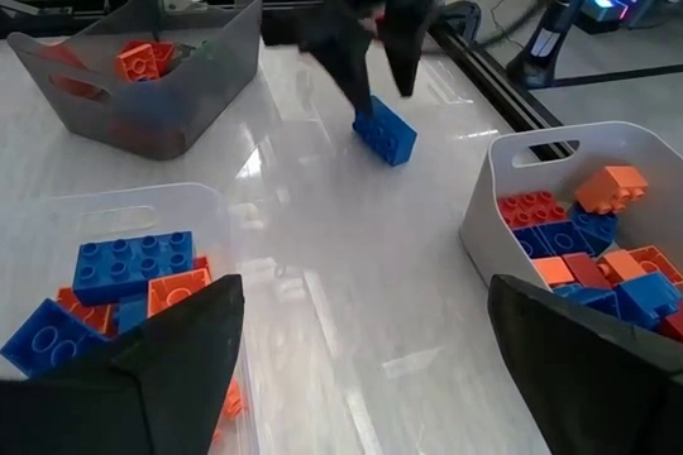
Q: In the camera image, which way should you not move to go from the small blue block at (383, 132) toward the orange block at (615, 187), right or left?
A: Left
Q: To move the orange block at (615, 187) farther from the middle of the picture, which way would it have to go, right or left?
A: Right
